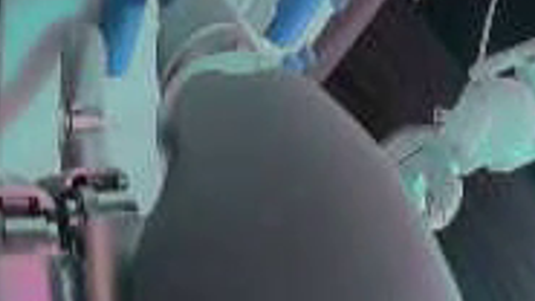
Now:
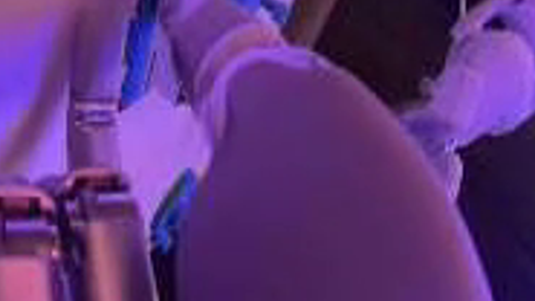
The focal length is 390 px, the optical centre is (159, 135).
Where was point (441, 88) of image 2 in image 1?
[452, 118]
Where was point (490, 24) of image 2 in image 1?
[504, 73]
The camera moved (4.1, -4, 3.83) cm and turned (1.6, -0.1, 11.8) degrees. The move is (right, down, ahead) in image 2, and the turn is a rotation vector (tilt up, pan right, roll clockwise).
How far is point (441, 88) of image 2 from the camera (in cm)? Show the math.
Same point in image 1: (452, 118)
Lens distortion: too large to triangulate
Estimated depth ≈ 33.9 cm
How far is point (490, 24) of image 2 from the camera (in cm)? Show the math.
Same point in image 1: (504, 73)
Lens distortion: too large to triangulate
Estimated depth ≈ 33.0 cm
